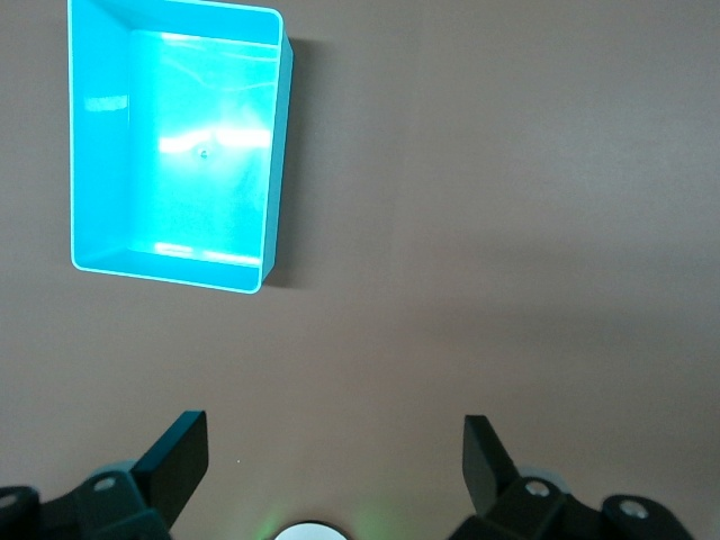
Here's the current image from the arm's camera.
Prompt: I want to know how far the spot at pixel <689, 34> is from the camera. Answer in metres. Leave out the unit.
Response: 0.541

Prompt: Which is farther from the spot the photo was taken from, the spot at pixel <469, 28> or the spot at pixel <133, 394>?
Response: spot at pixel <133, 394>

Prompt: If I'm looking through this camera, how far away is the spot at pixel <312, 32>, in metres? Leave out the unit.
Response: 0.562

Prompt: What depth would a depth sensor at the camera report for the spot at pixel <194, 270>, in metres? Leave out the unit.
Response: 0.586

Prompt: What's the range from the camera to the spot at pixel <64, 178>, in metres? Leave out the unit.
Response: 0.617

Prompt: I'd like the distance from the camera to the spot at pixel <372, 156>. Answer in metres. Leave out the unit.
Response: 0.589

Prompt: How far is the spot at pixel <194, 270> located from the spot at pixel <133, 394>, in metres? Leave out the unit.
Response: 0.252

